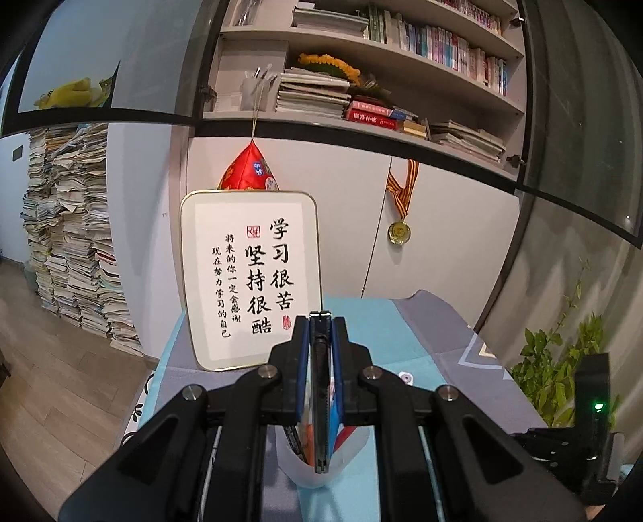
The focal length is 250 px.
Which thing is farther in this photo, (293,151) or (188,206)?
(293,151)

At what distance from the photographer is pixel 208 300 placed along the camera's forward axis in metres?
0.293

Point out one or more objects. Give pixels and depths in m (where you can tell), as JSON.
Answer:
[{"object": "frosted pen cup", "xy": [303, 474]}, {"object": "black pen", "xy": [320, 386], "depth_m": 0.108}]

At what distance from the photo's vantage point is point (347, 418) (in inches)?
2.54

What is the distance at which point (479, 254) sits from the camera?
0.720m

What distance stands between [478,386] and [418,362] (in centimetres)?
12.2

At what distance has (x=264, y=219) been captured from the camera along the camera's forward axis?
0.325 m

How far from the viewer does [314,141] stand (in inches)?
22.05

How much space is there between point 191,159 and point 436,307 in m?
0.706

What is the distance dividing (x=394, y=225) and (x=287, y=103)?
17.28 inches

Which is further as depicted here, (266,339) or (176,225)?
(176,225)

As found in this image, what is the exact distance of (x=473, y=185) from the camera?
616mm

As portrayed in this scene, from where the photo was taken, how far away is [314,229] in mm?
358

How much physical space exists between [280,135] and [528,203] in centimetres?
86.7

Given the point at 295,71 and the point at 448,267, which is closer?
the point at 295,71

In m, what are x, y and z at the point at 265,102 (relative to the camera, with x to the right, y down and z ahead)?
(-0.153, -0.428, 0.546)

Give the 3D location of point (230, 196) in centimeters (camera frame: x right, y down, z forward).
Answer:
(-12.3, -8.7, 30.4)

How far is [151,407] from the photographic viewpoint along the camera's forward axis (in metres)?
0.210
